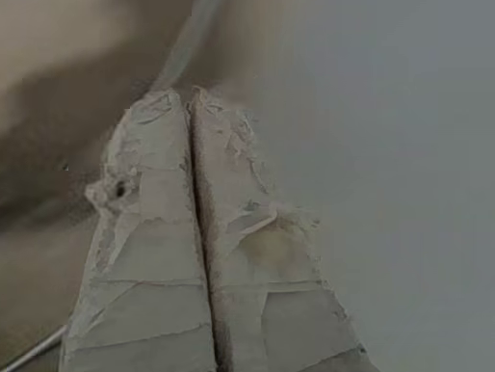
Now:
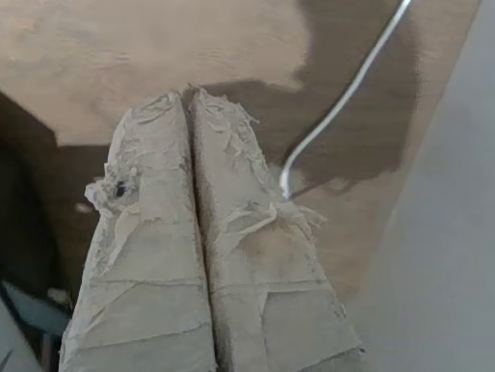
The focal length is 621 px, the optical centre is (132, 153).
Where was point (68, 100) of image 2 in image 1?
out of view
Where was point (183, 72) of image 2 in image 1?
[10, 53]
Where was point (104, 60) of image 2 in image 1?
out of view
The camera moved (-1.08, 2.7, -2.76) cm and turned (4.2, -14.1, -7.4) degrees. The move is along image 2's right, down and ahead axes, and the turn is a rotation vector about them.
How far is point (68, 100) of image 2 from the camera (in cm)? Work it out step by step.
Same point in image 1: out of view, so can't triangulate
Estimated depth ≈ 67.8 cm
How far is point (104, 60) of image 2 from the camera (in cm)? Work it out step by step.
Same point in image 1: out of view, so can't triangulate
Estimated depth ≈ 64.8 cm
